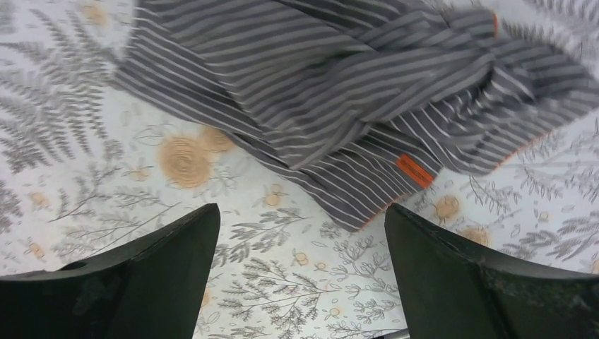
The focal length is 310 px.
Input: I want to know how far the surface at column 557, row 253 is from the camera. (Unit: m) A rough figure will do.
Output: 0.25 m
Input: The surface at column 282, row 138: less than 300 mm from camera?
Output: Yep
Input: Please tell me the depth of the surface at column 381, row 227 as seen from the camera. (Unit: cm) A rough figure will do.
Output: 25 cm
